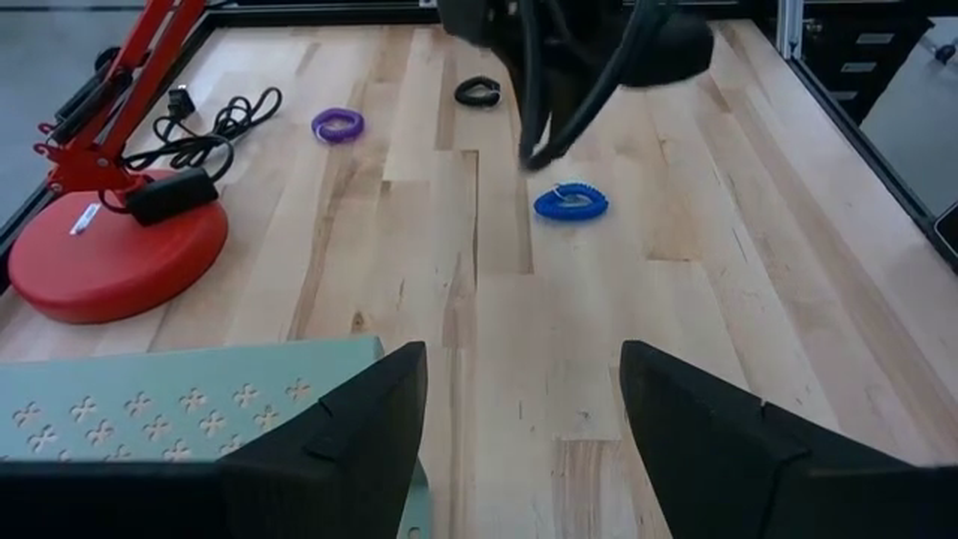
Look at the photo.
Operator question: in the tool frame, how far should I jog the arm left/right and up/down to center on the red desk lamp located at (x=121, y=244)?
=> Left: 0.283 metres, then down: 0.047 metres.
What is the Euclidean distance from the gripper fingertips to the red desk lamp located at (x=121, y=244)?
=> Roughly 0.380 metres.
